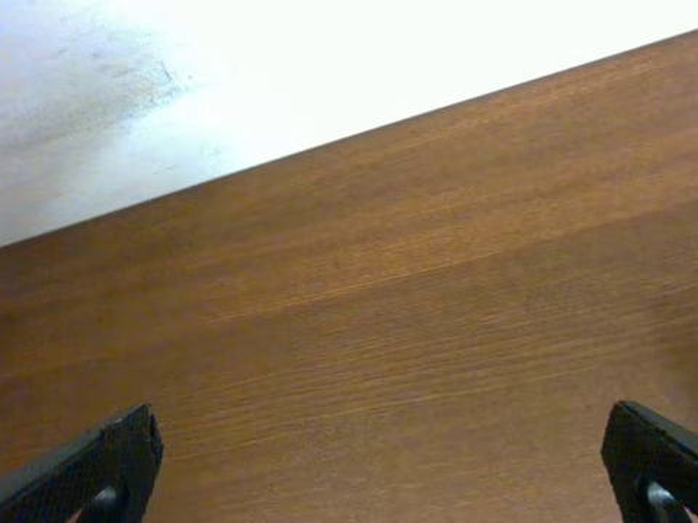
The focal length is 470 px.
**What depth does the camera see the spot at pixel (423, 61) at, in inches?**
14.8 inches

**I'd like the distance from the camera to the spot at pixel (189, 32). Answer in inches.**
12.7 inches

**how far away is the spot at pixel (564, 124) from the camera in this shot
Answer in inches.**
15.5 inches

